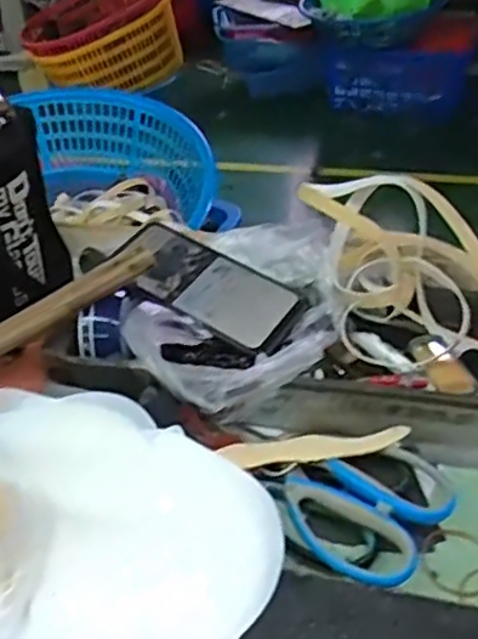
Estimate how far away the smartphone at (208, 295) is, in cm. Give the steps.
Edge pixels: (122, 245), (289, 333)
Physical size across the line of sight ≈ 15.5 cm
Size in the image = √((289 − 122)² + (333 − 245)²) = 189 px
Focal length ≈ 700 px
Distance from the camera = focal length × physical size / size in the image = 700 × 15.5 / 189 = 57.4 cm
